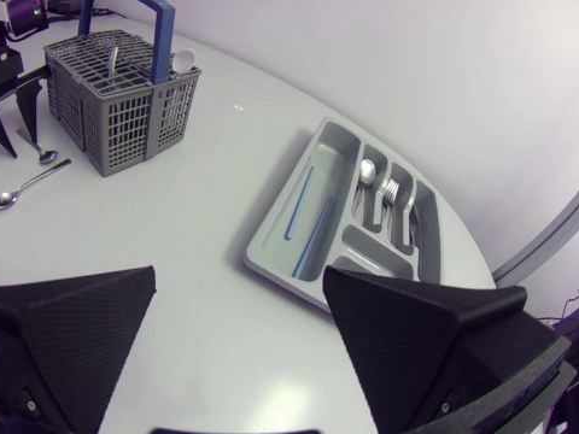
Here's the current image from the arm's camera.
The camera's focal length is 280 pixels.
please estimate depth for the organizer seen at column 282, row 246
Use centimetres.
33.7 cm
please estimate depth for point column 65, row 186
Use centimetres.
24.7 cm
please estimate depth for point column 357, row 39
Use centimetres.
56.8 cm
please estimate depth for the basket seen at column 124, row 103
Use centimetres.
22.8 cm
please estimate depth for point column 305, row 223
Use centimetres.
38.0 cm
